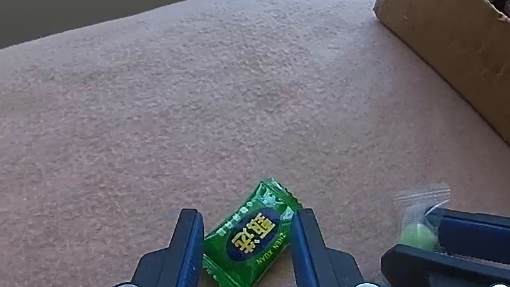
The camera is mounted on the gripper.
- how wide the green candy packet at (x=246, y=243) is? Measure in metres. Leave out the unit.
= 0.022
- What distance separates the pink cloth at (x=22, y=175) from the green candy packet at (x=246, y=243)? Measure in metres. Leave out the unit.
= 0.089
